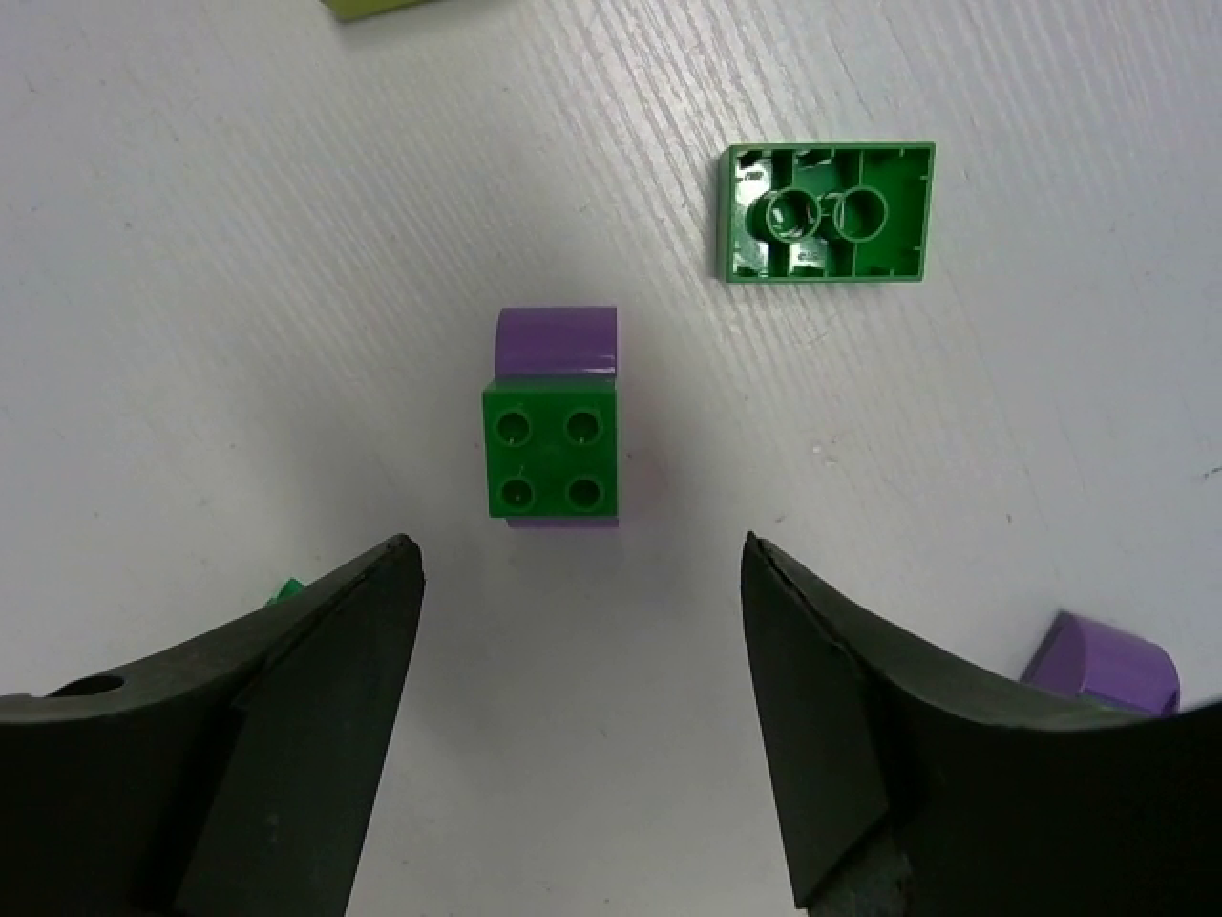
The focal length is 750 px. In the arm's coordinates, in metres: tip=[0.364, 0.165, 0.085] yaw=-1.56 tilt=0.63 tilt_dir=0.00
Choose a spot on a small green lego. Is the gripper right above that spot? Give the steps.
Small green lego: pixel (812, 211)
Going straight down, the gripper lands at: (584, 508)
Error right in the picture ≈ 0.054 m
Error up in the picture ≈ 0.069 m
Picture right, in the arm's axes = (cos(yaw), sin(yaw)) = (cos(-1.56), sin(-1.56)) = (0.011, -1.000)
Picture up, in the arm's axes = (-sin(yaw), cos(yaw)) = (1.000, 0.011)
Move = error right · picture right + error up · picture up = 0.054 · (0.011, -1.000) + 0.069 · (1.000, 0.011) = (0.070, -0.053) m
Goal = tip + move = (0.364, 0.165) + (0.070, -0.053) = (0.434, 0.112) m
Distance to move = √(0.070² + (-0.053)²) = 0.088 m
Lined up (within 0.02 m)? 0.088 ≥ 0.02, so no
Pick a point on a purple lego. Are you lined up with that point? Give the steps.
Purple lego: pixel (1089, 658)
Going straight down, the gripper lands at: (584, 508)
Error right in the picture ≈ 0.145 m
Error up in the picture ≈ -0.053 m
Picture right, in the arm's axes = (cos(yaw), sin(yaw)) = (cos(-1.56), sin(-1.56)) = (0.011, -1.000)
Picture up, in the arm's axes = (-sin(yaw), cos(yaw)) = (1.000, 0.011)
Move = error right · picture right + error up · picture up = 0.145 · (0.011, -1.000) + (-0.053) · (1.000, 0.011) = (-0.051, -0.146) m
Goal = tip + move = (0.364, 0.165) + (-0.051, -0.146) = (0.313, 0.019) m
Distance to move = √((-0.051)² + (-0.146)²) = 0.155 m
Lined up (within 0.02 m)? 0.155 ≥ 0.02, so no
